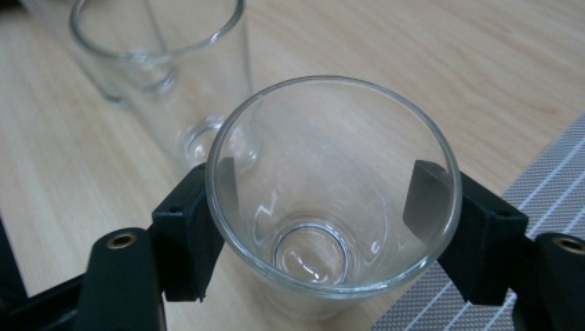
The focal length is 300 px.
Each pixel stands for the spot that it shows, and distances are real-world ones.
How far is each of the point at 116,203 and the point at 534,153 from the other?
284 millimetres

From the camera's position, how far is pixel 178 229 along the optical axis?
0.069m

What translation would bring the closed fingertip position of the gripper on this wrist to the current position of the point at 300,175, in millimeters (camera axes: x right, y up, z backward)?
(-5, 2, -22)

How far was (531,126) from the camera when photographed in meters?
0.222

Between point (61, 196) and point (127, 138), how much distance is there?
0.054 meters

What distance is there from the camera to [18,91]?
0.233 metres

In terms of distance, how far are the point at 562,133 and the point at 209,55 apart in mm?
254

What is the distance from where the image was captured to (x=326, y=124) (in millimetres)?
102

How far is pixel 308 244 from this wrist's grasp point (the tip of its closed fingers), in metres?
0.066

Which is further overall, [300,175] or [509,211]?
[300,175]

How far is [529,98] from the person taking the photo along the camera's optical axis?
0.235 metres

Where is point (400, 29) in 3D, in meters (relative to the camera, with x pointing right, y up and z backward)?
(0.100, 0.125, -0.275)

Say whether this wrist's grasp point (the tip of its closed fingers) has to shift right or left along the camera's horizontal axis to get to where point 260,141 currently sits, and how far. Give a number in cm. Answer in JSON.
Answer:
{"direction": "left", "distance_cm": 1.9}

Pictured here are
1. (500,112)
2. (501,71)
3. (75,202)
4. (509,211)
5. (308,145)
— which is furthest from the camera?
(501,71)

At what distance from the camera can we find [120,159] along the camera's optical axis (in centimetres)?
20.4

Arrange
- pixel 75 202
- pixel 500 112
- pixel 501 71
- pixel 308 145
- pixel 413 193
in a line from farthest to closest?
pixel 501 71 → pixel 500 112 → pixel 75 202 → pixel 308 145 → pixel 413 193

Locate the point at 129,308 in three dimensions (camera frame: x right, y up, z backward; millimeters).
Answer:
(-27, -24, -50)

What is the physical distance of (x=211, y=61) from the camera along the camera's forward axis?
0.353 feet

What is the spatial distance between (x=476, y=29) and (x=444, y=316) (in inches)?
10.04

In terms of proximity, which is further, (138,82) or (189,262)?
(138,82)

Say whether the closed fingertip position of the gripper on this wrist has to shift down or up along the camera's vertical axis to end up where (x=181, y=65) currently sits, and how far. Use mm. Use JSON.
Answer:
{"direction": "up", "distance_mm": 41}

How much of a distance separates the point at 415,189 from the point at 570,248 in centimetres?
3.6

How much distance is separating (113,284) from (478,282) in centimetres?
8.1

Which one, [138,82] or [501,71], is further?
[501,71]

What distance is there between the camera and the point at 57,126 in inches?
8.55

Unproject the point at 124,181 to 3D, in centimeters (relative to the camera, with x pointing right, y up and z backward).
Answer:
(-11.0, -1.1, -19.6)

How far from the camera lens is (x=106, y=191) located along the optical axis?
0.192 m
